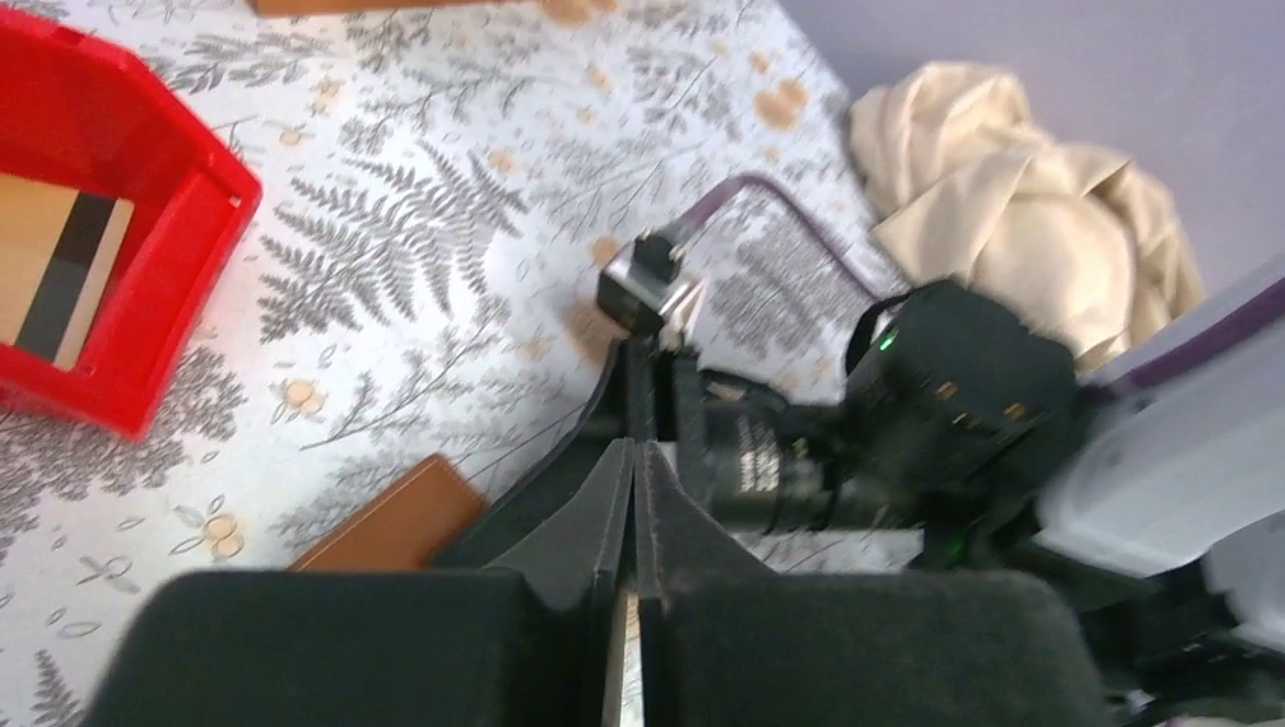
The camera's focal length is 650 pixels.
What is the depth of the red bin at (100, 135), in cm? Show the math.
Real span ≈ 13.2 cm
Edges: (130, 53), (130, 436)
Span in the image = 436 - 53 = 383 px
Distance from the camera = focal length · real span / span in the image = 650 · 13.2 / 383 = 22.4 cm
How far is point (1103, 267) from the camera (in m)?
0.461
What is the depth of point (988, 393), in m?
0.199
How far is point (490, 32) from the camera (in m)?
0.419
